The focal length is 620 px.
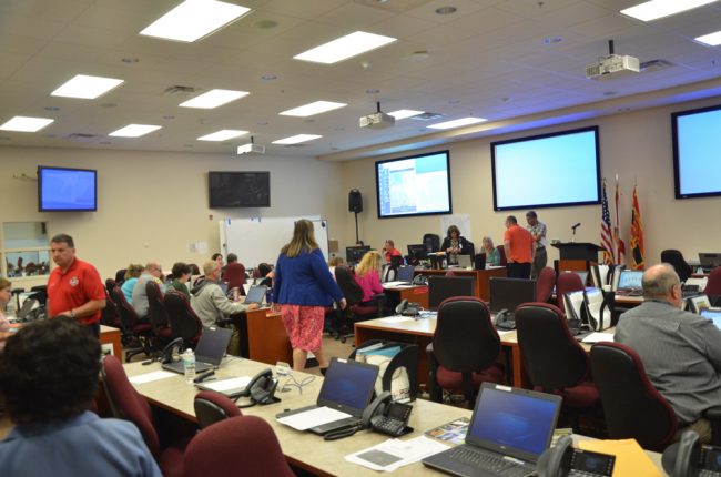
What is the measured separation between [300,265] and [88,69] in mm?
3555

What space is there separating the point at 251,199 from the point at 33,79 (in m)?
7.76

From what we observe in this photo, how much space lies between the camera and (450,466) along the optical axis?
2.23 m

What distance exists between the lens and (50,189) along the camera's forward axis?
38.1 feet

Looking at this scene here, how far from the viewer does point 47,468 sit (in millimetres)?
1456

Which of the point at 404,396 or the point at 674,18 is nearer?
the point at 404,396

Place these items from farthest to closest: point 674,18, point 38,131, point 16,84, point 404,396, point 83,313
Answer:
point 38,131, point 16,84, point 674,18, point 83,313, point 404,396

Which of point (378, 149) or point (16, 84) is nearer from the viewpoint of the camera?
point (16, 84)

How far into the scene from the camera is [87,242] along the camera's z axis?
12352mm

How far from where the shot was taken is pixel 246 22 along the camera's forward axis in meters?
5.67

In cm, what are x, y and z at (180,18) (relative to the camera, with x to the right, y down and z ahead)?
(-159, -195, 552)

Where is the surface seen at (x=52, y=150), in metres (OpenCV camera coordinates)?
(-5.88, -1.69, 11.92)

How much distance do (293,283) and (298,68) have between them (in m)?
3.05

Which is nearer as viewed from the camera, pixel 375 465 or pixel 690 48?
pixel 375 465

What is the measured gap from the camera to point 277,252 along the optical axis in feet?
48.9

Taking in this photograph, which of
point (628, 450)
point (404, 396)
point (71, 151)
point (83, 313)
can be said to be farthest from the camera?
point (71, 151)

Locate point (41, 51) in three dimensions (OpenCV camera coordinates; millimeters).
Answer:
(-3155, -1849, 6172)

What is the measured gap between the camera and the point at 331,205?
16594mm

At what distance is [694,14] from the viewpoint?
6168 millimetres

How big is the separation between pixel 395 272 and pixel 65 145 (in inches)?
265

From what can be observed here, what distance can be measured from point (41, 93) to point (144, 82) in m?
1.40

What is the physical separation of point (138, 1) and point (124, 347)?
5.59 metres

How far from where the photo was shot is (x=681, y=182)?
10.5 meters
